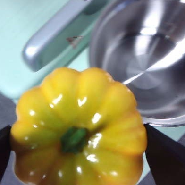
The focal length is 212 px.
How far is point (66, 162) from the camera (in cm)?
9.7
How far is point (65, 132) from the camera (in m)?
0.101
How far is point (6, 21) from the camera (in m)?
0.312
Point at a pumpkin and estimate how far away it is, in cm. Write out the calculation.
Pixel: (80, 131)
Edge pixels: (10, 131), (145, 131)
Size in the image = 145 - 10 = 135 px
True size ≈ 6.6 cm
Depth = focal length × true size / size in the image = 212 × 6.6 / 135 = 10.4 cm
